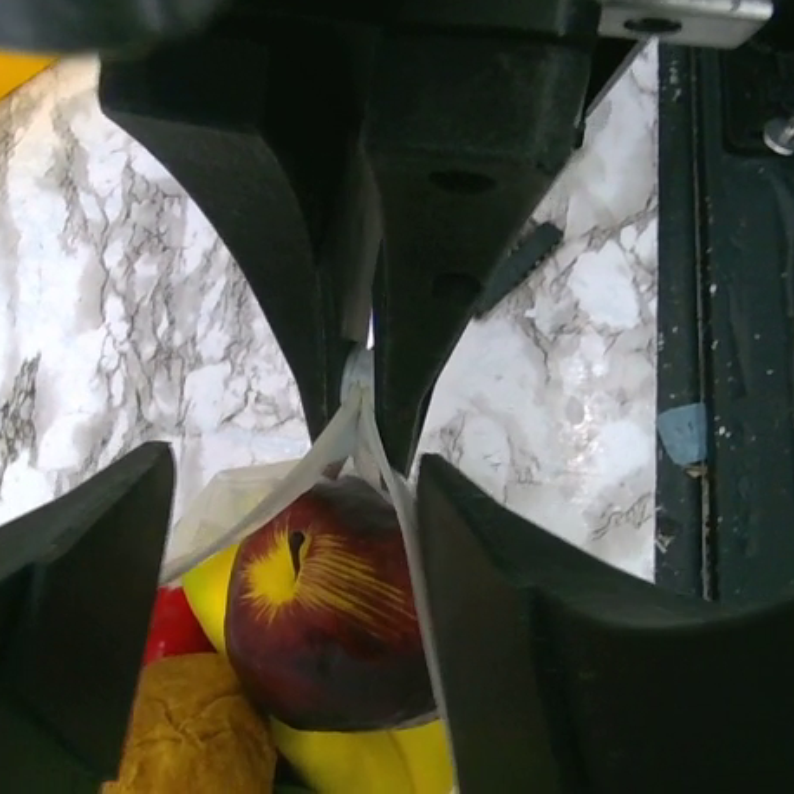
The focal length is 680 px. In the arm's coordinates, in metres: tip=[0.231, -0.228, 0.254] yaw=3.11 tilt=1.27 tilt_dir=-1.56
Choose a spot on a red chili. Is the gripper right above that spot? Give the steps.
Red chili: pixel (177, 633)
Spot straight below the gripper: (319, 515)
Gap right in the image ≈ -0.052 m
Gap up in the image ≈ -0.030 m
Image right, in the arm's axes = (cos(yaw), sin(yaw)) = (cos(3.11), sin(3.11)) = (-1.000, 0.032)
Image up, in the arm's axes = (-sin(yaw), cos(yaw)) = (-0.032, -1.000)
Move = gap right × image right + gap up × image up = -0.052 × (-1.000, 0.032) + (-0.030) × (-0.032, -1.000) = (0.053, 0.028) m
Target = tip + move = (0.231, -0.228) + (0.053, 0.028) = (0.284, -0.200) m
Length of the move = √(0.053² + 0.028²) = 0.060 m
Lined up (within 0.02 m)? 0.060 ≥ 0.02, so no
